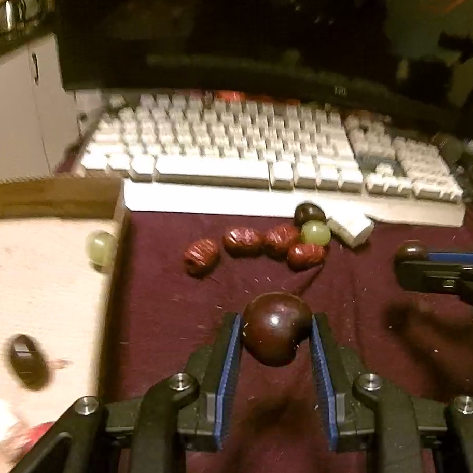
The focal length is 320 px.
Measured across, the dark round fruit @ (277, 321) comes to 23 millimetres.
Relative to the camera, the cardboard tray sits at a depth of 209 millimetres.
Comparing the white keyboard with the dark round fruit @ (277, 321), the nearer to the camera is the dark round fruit.
